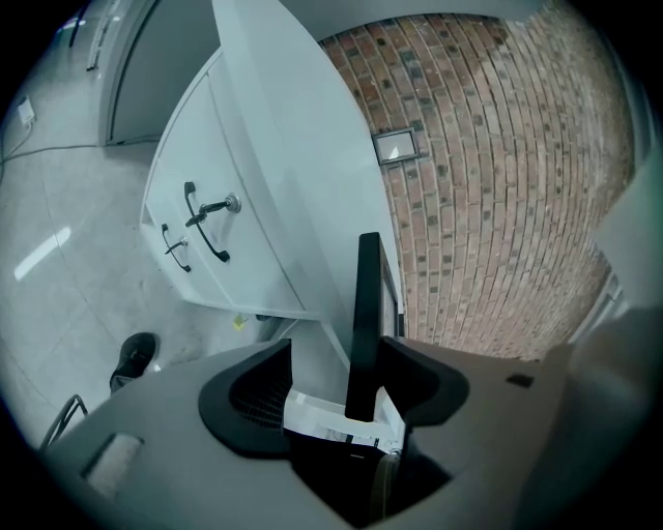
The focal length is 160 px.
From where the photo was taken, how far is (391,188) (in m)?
0.565

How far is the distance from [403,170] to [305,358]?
0.929 metres

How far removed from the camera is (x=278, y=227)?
13.7cm

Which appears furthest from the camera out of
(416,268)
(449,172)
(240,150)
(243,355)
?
(416,268)

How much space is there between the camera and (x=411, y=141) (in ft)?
1.426

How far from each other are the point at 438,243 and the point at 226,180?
0.747 metres

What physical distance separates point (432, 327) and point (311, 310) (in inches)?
40.77

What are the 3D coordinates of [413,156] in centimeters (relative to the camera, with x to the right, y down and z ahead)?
(27.7, -37.6, 45.6)

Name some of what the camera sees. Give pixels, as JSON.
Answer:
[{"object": "white cabinet", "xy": [196, 223]}]

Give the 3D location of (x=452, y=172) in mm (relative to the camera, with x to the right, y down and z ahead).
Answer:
(435, -339, 454)

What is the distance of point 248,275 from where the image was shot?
19.6 cm

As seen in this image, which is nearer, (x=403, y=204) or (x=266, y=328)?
(x=403, y=204)

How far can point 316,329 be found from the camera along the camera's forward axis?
32.38 inches

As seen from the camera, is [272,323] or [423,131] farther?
[272,323]

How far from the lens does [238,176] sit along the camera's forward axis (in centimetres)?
12.0

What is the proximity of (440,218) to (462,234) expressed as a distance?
126 mm

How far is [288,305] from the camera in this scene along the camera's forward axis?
200 millimetres

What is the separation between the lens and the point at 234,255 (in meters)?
0.183
